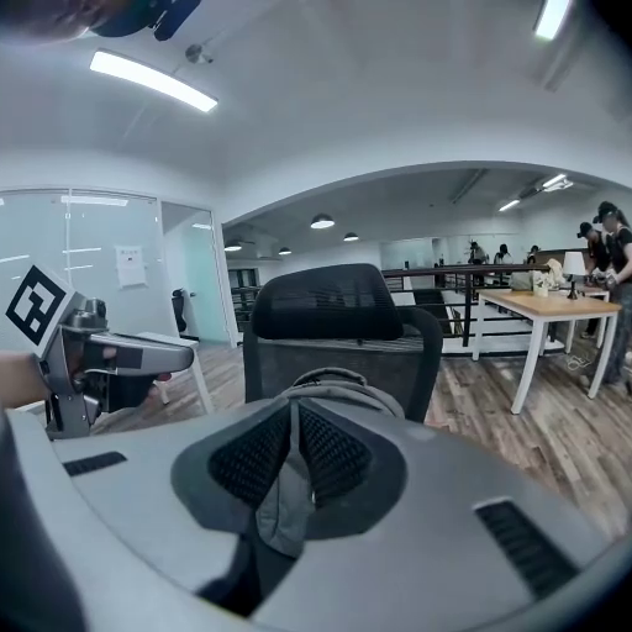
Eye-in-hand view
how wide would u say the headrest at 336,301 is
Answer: 16.8 centimetres
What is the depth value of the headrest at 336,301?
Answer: 39.9 centimetres
